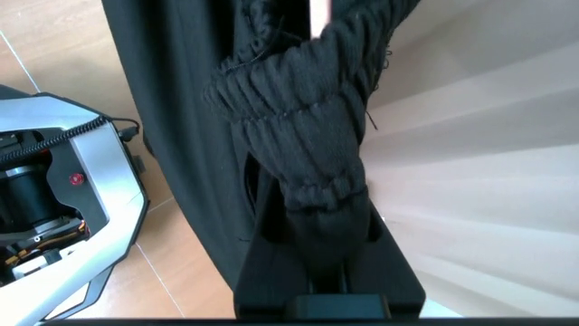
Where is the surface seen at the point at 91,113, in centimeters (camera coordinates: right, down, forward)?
(-51.0, -12.9, 75.5)

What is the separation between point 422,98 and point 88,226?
2.898 ft

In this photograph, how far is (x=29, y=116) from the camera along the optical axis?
69.7 centimetres

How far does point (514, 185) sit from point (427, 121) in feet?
0.76

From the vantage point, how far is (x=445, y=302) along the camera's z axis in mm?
879

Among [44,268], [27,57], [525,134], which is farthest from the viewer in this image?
[27,57]

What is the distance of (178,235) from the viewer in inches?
40.19

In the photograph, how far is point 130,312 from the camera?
0.98 metres

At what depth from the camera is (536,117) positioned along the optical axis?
0.51m

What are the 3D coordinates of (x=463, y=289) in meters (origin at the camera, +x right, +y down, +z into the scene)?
(0.543, 0.387, 0.882)

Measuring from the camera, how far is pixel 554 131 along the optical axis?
1.644ft

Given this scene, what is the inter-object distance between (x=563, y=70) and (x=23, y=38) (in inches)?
53.54

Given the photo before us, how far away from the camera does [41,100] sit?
71.4cm

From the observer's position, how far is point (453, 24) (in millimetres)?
535

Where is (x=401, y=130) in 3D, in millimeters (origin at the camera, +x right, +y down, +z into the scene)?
(325, -91, 823)

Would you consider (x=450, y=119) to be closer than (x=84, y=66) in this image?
Yes

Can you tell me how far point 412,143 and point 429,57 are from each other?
26.4cm

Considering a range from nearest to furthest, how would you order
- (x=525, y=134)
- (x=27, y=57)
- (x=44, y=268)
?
(x=525, y=134) < (x=44, y=268) < (x=27, y=57)

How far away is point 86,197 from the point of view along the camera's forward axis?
0.73 metres

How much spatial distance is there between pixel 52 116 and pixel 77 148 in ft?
0.32

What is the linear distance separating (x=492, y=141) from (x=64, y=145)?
1.00 meters

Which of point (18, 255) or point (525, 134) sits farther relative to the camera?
point (18, 255)
